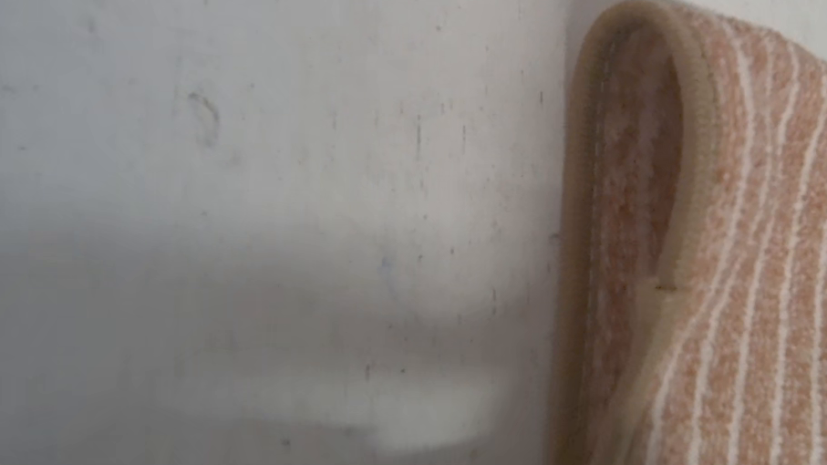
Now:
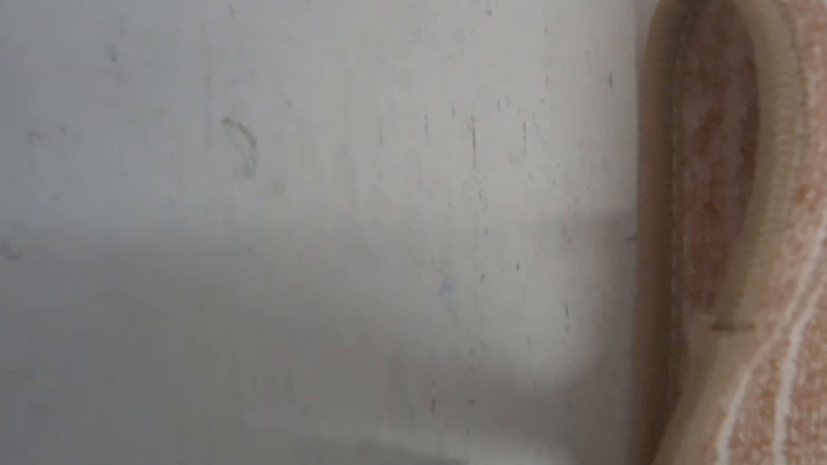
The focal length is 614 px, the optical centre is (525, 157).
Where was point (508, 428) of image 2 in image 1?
[435, 399]
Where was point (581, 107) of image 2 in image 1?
[514, 117]
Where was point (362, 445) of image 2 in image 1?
[297, 405]
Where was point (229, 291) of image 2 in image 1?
[182, 249]
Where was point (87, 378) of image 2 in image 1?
[36, 320]
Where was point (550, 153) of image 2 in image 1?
[485, 154]
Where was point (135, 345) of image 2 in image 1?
[86, 292]
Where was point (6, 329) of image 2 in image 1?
out of view
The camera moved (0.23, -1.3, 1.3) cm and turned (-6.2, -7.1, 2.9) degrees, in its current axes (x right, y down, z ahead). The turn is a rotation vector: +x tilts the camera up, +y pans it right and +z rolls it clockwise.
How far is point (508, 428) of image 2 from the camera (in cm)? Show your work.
In image 1: (435, 399)
Lens distortion: small, but non-square pixels can throw off triangulation
Estimated depth ~ 10.0 cm
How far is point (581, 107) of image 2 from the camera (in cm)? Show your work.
In image 1: (514, 117)
Lens distortion: small
With the camera's turn undone = (514, 117) rotated by (6.2, 7.1, -2.9) degrees = (587, 48)
Shift in y = 48 - 107 = -59 px
Pixels from centre = 48 - 157 = -109 px
Depth = (focal length * move down - pixels from centre * move ahead) / shift = (614 * (-1.3) - (-109) * 1.3) / (-59) = (-798.2 - (-141.7)) / (-59) = -656.5 / (-59) = 11.1 cm
